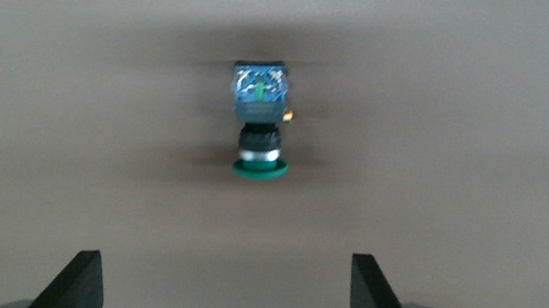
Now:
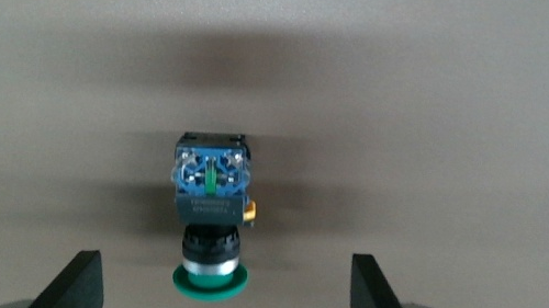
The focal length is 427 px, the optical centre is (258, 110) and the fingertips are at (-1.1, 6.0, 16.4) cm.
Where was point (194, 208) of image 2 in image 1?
[248, 111]
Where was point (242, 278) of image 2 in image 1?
[283, 165]
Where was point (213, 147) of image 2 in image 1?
[261, 65]
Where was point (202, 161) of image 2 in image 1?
[253, 76]
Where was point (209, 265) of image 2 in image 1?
[259, 152]
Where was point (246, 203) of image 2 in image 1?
[285, 108]
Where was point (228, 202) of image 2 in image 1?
[272, 105]
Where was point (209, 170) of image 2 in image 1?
[258, 82]
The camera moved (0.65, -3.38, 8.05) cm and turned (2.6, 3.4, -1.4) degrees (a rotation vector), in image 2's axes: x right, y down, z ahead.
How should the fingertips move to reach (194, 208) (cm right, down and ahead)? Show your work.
Same point in image 1: (248, 111)
Lens distortion: small
With the camera's turn undone = (248, 111) rotated by (-2.6, -3.4, 1.4) degrees = (222, 130)
Disparity in y = 130 - 208 = -78 px
Pixels from centre = 130 - 110 = 20 px
Depth = (focal length * move down - pixels from centre * move ahead) / disparity = (427 * (-3.38) - 20 * 8.05) / (-78) = (-1443.26 - 161) / (-78) = -1604.26 / (-78) = 20.6 cm
Right of the camera = (x - centre x) * depth / focal length = (194 - 258) * 20.6 / 427 = -3.1 cm
Down from the camera = (y - centre y) * depth / focal length = (208 - 110) * 20.6 / 427 = 4.7 cm
Offset = (right, down, depth) - fingertips = (-3.1, 4.7, 20.6) - (-1.1, 6.0, 16.4) = (-2.0, -1.3, 4.2) cm
Between the fingers? no
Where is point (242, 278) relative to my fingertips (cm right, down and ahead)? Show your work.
Same point in image 1: (283, 165)
Lens distortion: small
With the camera's turn undone = (283, 165) rotated by (-2.6, -3.4, 1.4) degrees = (256, 185)
Disparity in y = 185 - 278 = -93 px
Pixels from centre = 185 - 110 = 75 px
Depth = (focal length * move down - pixels from centre * move ahead) / disparity = (427 * (-3.38) - 75 * 8.05) / (-93) = (-1443.26 - 603.75) / (-93) = -2047.01 / (-93) = 22.0 cm
Right of the camera = (x - centre x) * depth / focal length = (242 - 258) * 22.0 / 427 = -0.8 cm
Down from the camera = (y - centre y) * depth / focal length = (278 - 110) * 22.0 / 427 = 8.7 cm
Offset = (right, down, depth) - fingertips = (-0.8, 8.7, 22.0) - (-1.1, 6.0, 16.4) = (0.3, 2.7, 5.6) cm
Between the fingers? no
